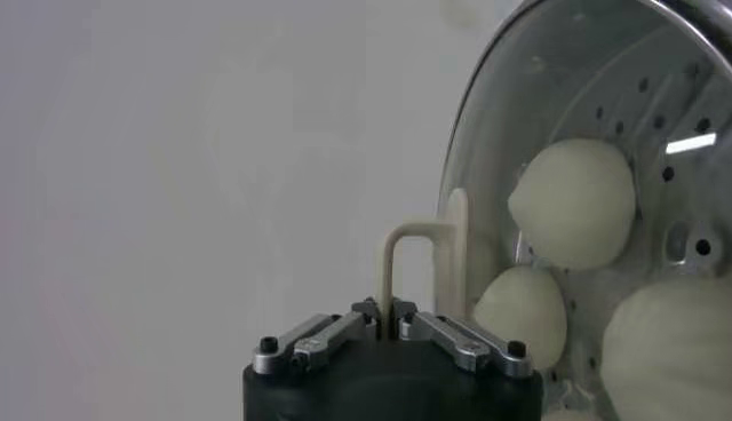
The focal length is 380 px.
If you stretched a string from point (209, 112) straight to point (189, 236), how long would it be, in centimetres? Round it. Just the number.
18
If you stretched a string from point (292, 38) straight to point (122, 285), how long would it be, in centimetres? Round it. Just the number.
42
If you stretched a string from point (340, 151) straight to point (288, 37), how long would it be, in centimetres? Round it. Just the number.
18
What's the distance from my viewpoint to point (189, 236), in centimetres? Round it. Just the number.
52
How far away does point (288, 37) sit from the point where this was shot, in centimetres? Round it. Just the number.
54
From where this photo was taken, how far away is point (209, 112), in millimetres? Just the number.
533
